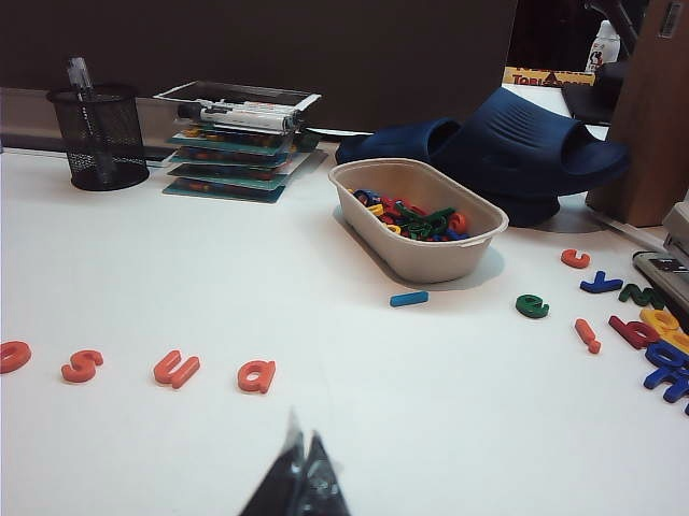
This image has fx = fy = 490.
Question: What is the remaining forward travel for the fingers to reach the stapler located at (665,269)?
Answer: The forward offset of the stapler located at (665,269) from the gripper's fingertips along the tool axis is 29.8 centimetres.

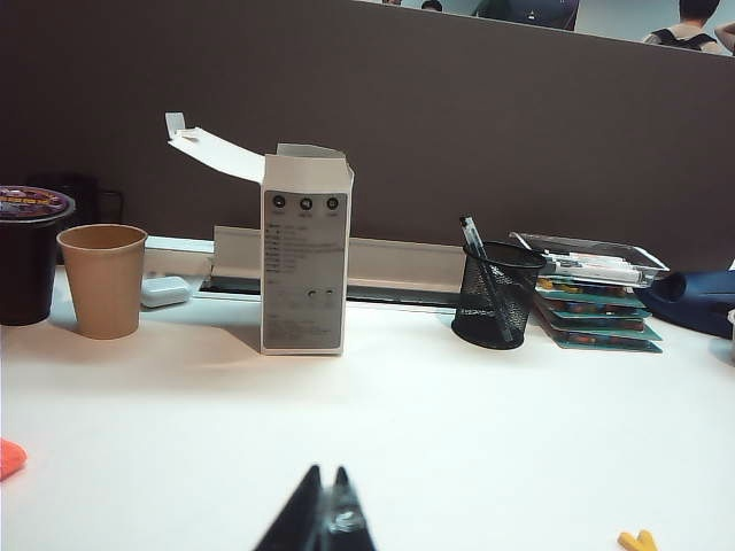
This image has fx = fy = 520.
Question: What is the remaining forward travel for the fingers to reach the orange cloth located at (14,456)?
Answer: The forward offset of the orange cloth located at (14,456) from the gripper's fingertips along the tool axis is 16.9 centimetres.

